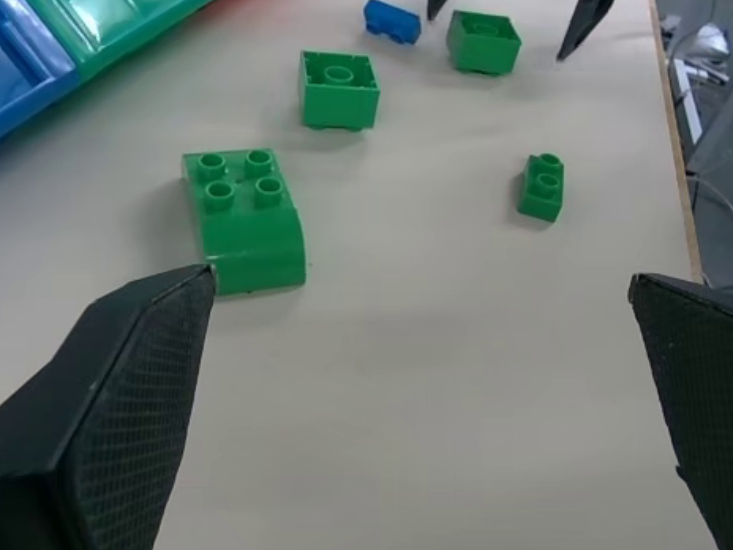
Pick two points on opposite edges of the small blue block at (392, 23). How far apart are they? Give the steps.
Real size ≈ 3.0 cm
Endpoints: (364, 13), (419, 33)
Size in the image = √((419 − 364)² + (33 − 13)²) = 59 px
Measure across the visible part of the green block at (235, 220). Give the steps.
Real size ≈ 2.9 cm
Endpoints: (197, 230), (294, 207)
Size in the image = √((294 − 197)² + (230 − 207)²) = 100 px
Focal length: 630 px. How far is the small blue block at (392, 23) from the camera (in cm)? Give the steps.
Depth = focal length × real size ÷ size in the image = 630 × 3.0 ÷ 59 = 32.0 cm
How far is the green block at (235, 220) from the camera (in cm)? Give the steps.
Depth = focal length × real size ÷ size in the image = 630 × 2.9 ÷ 100 = 18.3 cm
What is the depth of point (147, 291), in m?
0.081
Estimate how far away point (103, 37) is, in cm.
21.2
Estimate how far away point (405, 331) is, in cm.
18.1
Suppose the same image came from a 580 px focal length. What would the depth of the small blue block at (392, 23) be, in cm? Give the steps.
Depth = focal length × real size ÷ size in the image = 580 × 3.0 ÷ 59 = 29.5 cm
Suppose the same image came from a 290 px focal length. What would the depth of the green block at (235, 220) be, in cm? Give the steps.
Depth = focal length × real size ÷ size in the image = 290 × 2.9 ÷ 100 = 8.4 cm
